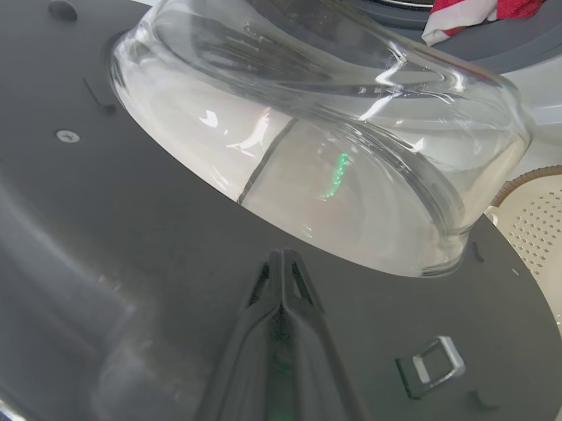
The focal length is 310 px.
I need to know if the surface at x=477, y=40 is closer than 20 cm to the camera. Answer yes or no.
No.
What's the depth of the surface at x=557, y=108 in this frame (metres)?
0.342 m.
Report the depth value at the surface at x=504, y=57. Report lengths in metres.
0.317 m.
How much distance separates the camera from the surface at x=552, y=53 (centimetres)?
29.0 cm.
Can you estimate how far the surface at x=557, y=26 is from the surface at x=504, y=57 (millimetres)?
45 mm.
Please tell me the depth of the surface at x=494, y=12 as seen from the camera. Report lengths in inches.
12.8 in.
